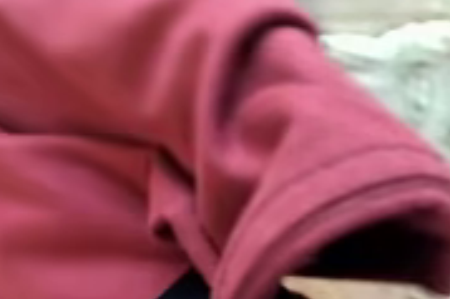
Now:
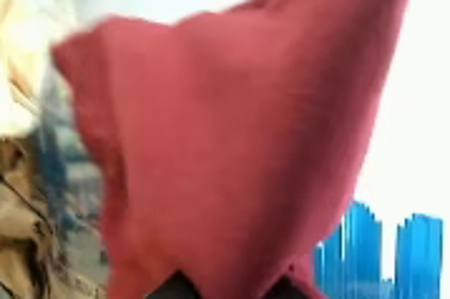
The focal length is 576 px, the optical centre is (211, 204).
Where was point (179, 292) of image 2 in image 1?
on the gripper
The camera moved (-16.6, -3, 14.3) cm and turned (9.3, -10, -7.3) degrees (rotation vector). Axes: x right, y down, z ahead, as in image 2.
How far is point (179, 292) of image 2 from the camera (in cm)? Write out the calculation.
In image 1: it moves with the camera, so can't triangulate
Estimated depth ≈ 13.7 cm
